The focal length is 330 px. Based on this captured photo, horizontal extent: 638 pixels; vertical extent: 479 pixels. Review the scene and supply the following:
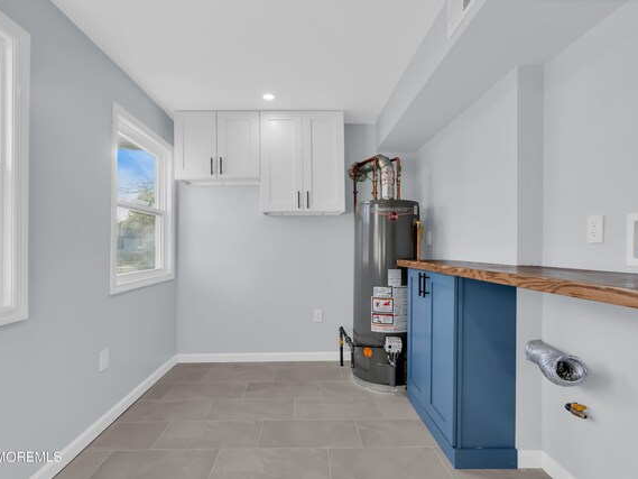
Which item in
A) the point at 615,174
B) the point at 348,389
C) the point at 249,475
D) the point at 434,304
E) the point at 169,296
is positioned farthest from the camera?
the point at 169,296

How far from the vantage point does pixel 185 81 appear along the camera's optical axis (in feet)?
8.10

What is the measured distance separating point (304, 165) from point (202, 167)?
949 mm

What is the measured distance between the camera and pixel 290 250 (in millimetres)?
3318

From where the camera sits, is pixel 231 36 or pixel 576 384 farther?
pixel 231 36

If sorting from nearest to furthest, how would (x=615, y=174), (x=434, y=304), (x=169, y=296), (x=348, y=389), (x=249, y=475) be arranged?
(x=615, y=174) → (x=249, y=475) → (x=434, y=304) → (x=348, y=389) → (x=169, y=296)

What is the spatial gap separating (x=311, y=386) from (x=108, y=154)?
7.57ft

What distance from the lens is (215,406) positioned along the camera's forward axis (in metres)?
2.36

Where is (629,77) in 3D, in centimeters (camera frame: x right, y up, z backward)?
(114, 60, -124)

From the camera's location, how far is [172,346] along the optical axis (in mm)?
3168

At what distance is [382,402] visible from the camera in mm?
2443

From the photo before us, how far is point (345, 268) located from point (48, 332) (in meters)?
2.38

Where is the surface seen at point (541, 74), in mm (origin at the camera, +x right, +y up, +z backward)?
(1117, 831, -1687)

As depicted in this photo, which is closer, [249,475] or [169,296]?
[249,475]

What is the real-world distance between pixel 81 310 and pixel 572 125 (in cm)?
272

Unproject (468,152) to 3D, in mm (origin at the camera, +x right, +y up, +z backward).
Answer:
(1004, 591, -2244)

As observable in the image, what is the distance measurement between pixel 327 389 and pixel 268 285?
3.81 feet

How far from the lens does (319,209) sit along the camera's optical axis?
307 centimetres

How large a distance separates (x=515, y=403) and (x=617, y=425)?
0.48 metres

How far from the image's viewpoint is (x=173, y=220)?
3.16m

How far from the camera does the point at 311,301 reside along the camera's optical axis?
333 centimetres

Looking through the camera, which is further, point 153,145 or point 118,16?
point 153,145

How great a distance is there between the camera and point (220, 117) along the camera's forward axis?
3010 millimetres
